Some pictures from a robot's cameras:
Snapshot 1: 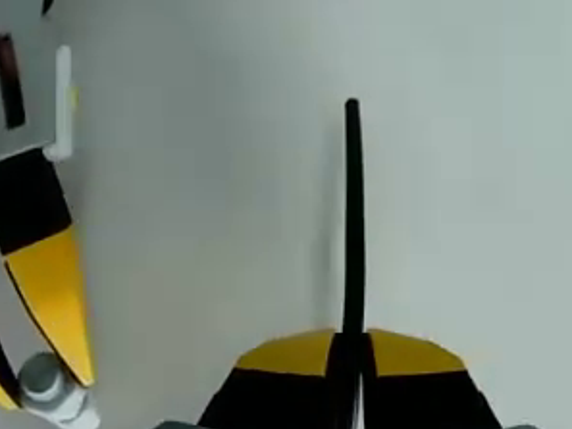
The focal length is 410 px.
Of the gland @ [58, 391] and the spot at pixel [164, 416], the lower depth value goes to the gland @ [58, 391].
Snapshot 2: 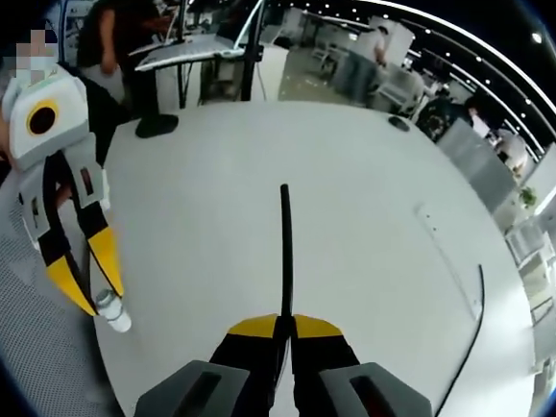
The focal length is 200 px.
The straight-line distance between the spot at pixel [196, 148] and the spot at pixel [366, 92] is 130 inches.
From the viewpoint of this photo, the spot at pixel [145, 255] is 8 inches away.
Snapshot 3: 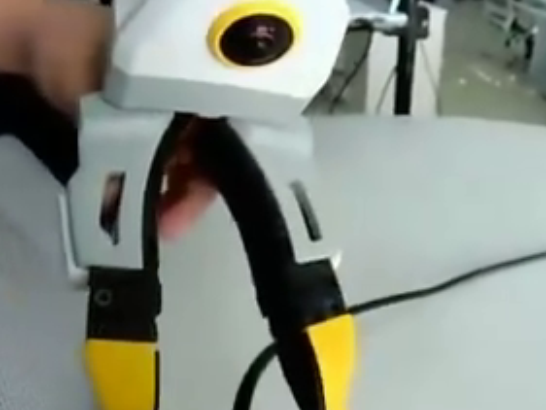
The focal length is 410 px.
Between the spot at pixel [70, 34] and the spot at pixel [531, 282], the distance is 15 inches.
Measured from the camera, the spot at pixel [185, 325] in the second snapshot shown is 7 inches away.
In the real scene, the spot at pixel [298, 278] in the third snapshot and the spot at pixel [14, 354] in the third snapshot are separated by 7 inches, point to point.
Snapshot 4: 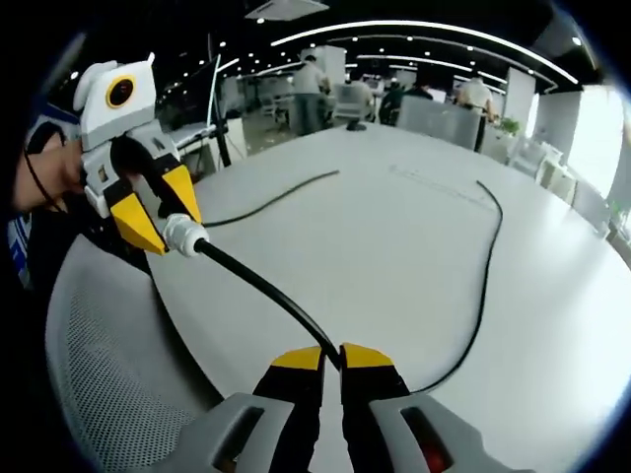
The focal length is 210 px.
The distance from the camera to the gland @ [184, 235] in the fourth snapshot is 4 inches.
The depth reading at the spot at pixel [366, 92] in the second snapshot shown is 105 inches.
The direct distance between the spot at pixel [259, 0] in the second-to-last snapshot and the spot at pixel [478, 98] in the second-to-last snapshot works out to 124 inches.
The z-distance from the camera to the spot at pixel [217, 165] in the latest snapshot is 67 inches.
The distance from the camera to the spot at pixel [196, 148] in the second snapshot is 14 inches.
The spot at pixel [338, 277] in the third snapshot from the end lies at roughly 10 inches from the camera.
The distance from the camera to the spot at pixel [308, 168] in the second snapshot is 14 inches.
